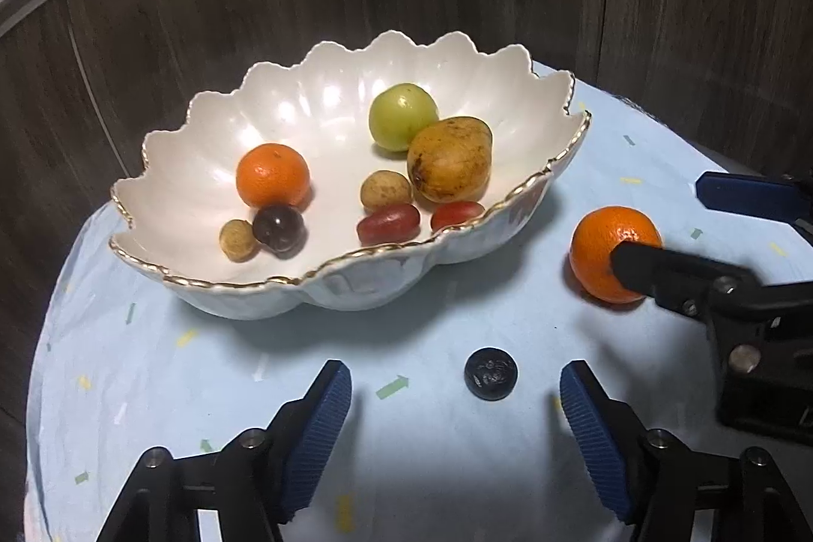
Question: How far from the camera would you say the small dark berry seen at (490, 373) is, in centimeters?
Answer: 13.7 centimeters

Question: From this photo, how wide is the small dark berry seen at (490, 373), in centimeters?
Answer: 2.1 centimeters

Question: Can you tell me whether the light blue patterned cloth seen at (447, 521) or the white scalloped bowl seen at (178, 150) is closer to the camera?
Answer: the light blue patterned cloth

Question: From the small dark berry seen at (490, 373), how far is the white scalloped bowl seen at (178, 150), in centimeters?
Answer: 25.2 centimeters

